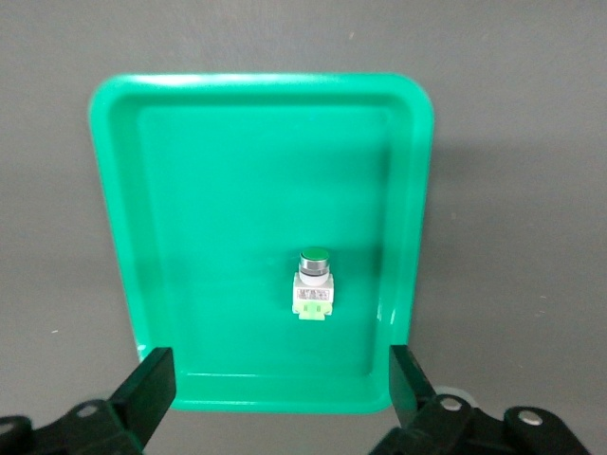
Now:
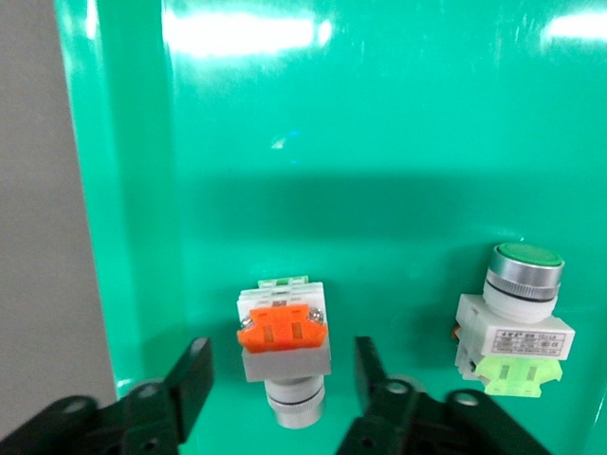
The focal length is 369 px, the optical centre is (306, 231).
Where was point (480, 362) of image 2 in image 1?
[294, 303]
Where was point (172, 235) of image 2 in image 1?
[151, 246]
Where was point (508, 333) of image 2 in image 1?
[303, 290]
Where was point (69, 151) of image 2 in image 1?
[102, 208]
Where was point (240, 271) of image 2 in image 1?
[186, 262]
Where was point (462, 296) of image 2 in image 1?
[295, 273]
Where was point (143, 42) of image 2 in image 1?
[132, 166]
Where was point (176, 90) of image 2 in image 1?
[149, 182]
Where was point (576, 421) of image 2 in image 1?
[367, 336]
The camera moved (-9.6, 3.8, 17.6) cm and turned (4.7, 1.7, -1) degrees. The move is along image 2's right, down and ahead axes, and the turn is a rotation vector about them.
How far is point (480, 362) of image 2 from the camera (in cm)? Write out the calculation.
Match in image 1: (294, 303)
Lens distortion: small
Corrected for the turn = (294, 303) rotated by (-4.7, -1.7, 1) degrees = (281, 335)
Parallax in x = 281 - 480 = -199 px
Pixels from centre = 281 - 306 = -25 px
Depth = (focal length * move right - pixels from centre * move ahead) / parallax = (369 * (-9.6) - (-25) * 17.6) / (-199) = (-3542.4 - (-440)) / (-199) = -3102.4 / (-199) = 15.6 cm
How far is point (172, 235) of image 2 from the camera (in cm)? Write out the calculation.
Match in image 1: (151, 246)
Lens distortion: small
Corrected for the turn = (151, 246) rotated by (-4.7, -1.7, 1) degrees = (136, 274)
Parallax in y = 274 - 235 = 39 px
Pixels from centre = 274 - 231 = 43 px
Depth = (focal length * move down - pixels from centre * move ahead) / parallax = (369 * 3.8 - 43 * 17.6) / 39 = (1402.2 - 756.8) / 39 = 645.4 / 39 = 16.5 cm
